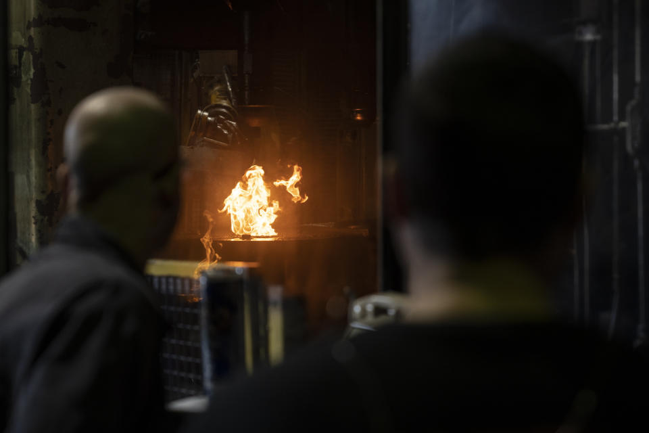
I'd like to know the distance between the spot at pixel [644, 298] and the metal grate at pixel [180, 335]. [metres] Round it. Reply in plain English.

Close to 1.4 m.

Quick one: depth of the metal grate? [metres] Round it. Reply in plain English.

About 2.9 m from the camera.

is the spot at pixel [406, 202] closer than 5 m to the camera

Yes.

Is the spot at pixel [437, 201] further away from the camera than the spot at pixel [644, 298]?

No.

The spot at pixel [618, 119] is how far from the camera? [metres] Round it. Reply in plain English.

Looks like 3.0 m.

